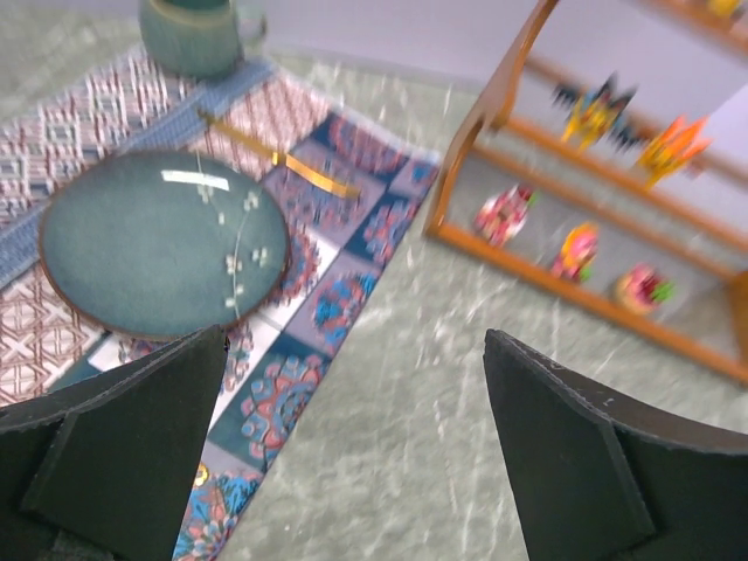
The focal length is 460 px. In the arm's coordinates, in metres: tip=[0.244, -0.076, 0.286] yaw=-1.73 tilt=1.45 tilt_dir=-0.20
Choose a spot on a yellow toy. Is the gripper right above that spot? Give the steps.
Yellow toy: at (671, 149)
Where the gripper would land: (256, 472)
Error right in the image ≈ 0.326 m
Error up in the image ≈ 0.280 m
Image right, in the arm's axes = (cos(yaw), sin(yaw)) = (cos(-1.73), sin(-1.73)) = (-0.159, -0.987)
Image up, in the arm's axes = (-sin(yaw), cos(yaw)) = (0.987, -0.159)
Move = error right × image right + error up × image up = 0.326 × (-0.159, -0.987) + 0.280 × (0.987, -0.159) = (0.225, -0.366) m
New position = tip + move = (0.244, -0.076) + (0.225, -0.366) = (0.469, -0.442) m
Distance to move = √(0.225² + (-0.366)²) = 0.430 m
Lined up (within 0.02 m)? 0.430 ≥ 0.02, so no
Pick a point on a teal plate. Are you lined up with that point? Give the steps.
Teal plate: at (165, 244)
Where the gripper would land: (256, 472)
Error right in the image ≈ -0.115 m
Error up in the image ≈ 0.193 m
Image right, in the arm's axes = (cos(yaw), sin(yaw)) = (cos(-1.73), sin(-1.73)) = (-0.159, -0.987)
Image up, in the arm's axes = (-sin(yaw), cos(yaw)) = (0.987, -0.159)
Move = error right × image right + error up × image up = -0.115 × (-0.159, -0.987) + 0.193 × (0.987, -0.159) = (0.209, 0.083) m
New position = tip + move = (0.244, -0.076) + (0.209, 0.083) = (0.453, 0.007) m
Distance to move = √(0.209² + 0.083²) = 0.225 m
Lined up (within 0.02 m)? 0.225 ≥ 0.02, so no
